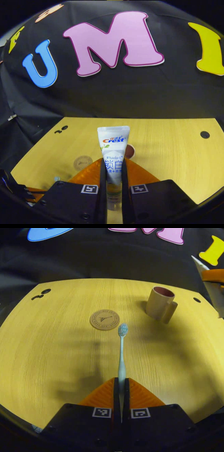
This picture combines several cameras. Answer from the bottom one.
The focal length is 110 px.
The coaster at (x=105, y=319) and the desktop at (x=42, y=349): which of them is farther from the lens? the coaster
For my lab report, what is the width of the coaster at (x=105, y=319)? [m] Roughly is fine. about 0.08 m
